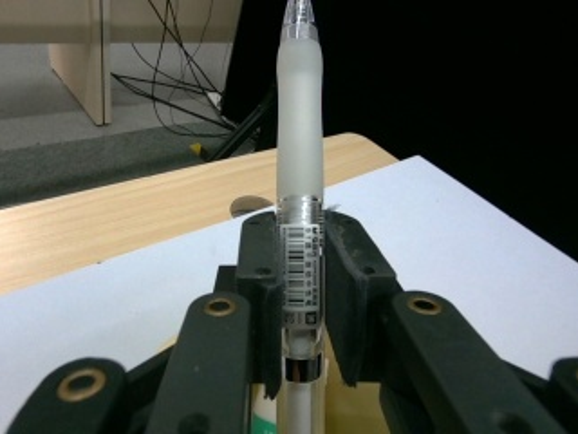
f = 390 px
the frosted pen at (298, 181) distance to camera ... 11.1 cm
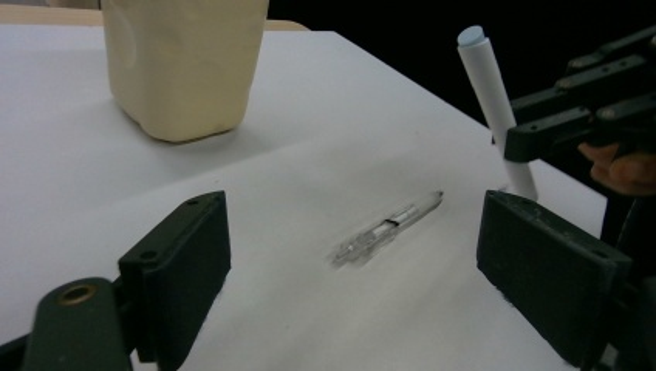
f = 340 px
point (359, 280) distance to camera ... 21.5 cm
